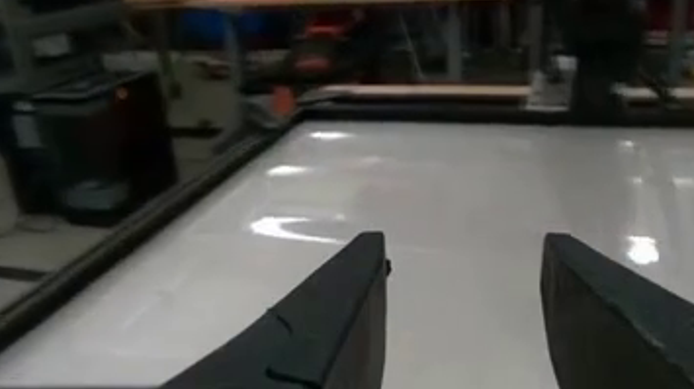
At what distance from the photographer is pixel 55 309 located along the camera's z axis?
0.472 meters

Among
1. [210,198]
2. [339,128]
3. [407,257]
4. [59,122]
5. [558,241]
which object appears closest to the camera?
[558,241]

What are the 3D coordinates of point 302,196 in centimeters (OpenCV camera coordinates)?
(-4.0, 0.1, 60.7)

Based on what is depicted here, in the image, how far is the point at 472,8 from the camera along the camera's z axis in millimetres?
3317

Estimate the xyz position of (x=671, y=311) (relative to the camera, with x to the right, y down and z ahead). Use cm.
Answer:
(3.9, 1.4, 7.3)

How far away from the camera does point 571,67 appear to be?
740 mm

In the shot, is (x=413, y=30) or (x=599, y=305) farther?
(x=413, y=30)

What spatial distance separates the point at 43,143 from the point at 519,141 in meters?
2.657

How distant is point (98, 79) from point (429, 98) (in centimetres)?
255.4

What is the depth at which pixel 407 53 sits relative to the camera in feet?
11.294

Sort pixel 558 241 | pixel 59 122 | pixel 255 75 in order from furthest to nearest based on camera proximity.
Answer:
pixel 255 75, pixel 59 122, pixel 558 241

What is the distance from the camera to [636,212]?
50.2 centimetres

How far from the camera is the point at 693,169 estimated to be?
567mm

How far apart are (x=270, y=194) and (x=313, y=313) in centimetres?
54.9

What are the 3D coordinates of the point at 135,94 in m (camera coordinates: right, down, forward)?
(-0.939, -0.454, 2.948)

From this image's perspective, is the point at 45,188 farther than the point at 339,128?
Yes

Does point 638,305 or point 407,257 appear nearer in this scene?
point 638,305

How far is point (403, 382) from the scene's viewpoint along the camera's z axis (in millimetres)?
354

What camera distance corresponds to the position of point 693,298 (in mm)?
387

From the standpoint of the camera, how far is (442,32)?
3346 mm

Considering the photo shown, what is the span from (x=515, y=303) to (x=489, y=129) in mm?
365

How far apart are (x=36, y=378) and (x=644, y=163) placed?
0.531 metres

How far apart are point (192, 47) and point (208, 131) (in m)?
1.039
